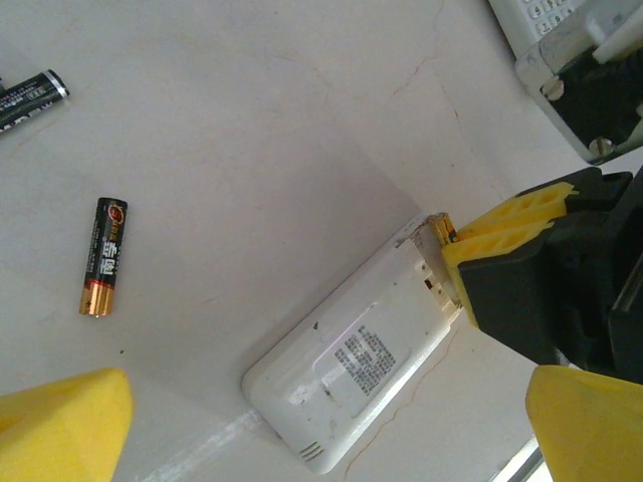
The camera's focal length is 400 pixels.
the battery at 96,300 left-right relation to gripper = left
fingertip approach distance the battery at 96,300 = 2 inches
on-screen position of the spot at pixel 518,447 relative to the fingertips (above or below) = below
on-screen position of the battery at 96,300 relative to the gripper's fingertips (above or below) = above
